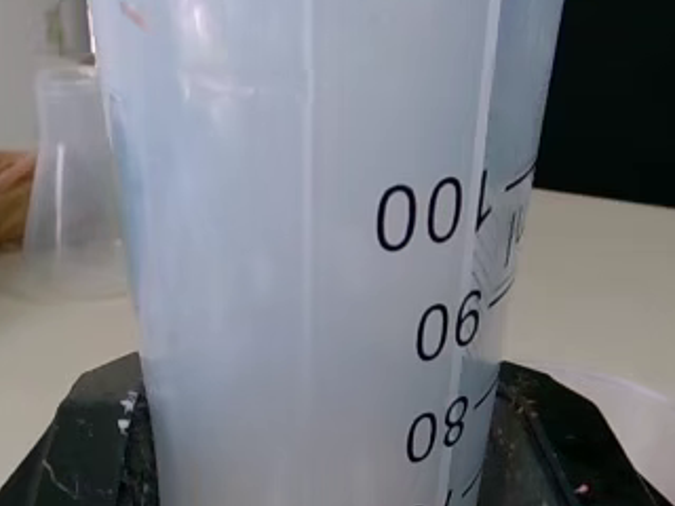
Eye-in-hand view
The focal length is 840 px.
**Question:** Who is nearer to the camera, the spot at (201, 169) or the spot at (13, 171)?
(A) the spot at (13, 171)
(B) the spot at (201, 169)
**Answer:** B

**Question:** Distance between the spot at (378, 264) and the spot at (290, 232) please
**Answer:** 0.7 cm.

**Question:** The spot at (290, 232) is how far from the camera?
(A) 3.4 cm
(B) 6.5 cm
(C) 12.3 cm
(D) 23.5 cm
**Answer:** B

